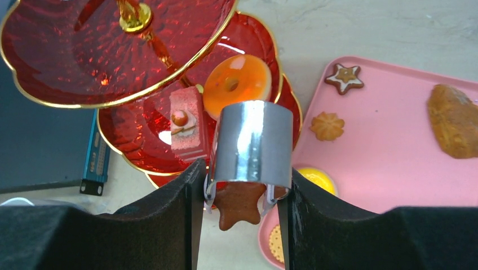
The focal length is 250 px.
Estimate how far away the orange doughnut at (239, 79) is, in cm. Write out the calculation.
Real size ≈ 6.8 cm
Edge pixels: (202, 96), (270, 71)
Apparent size = sqrt((270 - 202)^2 + (96 - 71)^2) = 72 px
Distance = focal length * real size / apparent size = 250 * 6.8 / 72 = 23.6 cm
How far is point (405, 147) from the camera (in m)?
0.308
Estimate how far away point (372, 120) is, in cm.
32.8
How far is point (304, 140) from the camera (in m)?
0.339
